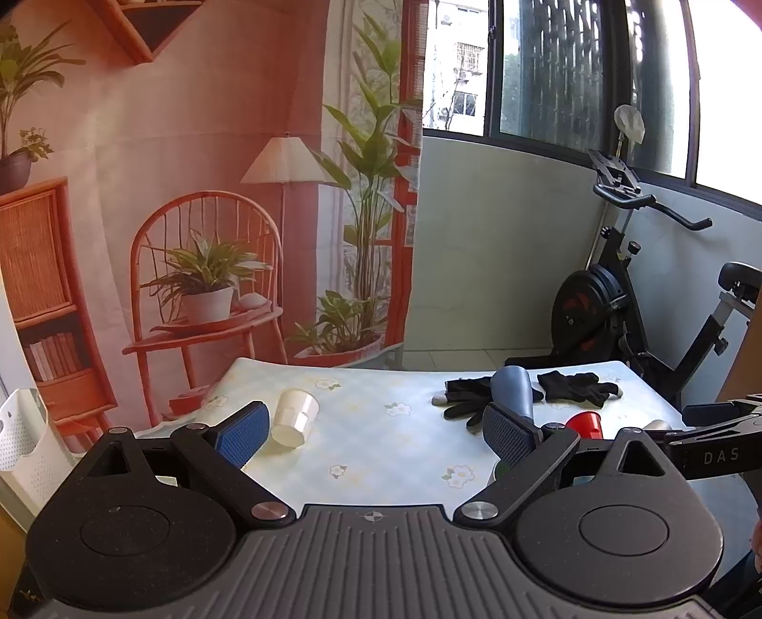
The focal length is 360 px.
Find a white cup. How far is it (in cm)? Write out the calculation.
Location: (297, 409)
Endpoints: (275, 412), (312, 424)
Size in the image = sqrt((312 - 275)**2 + (424 - 412)**2) = 39 px
Real size ~ 5.3 cm
Distance = focal length * real size / size in the image = 360 * 5.3 / 39 = 48.9 cm
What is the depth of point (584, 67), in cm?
131.7
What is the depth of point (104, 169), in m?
0.536
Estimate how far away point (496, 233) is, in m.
1.479
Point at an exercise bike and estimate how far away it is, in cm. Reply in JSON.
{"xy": [596, 323], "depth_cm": 122.0}
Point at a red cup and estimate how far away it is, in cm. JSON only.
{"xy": [586, 422], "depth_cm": 44.9}
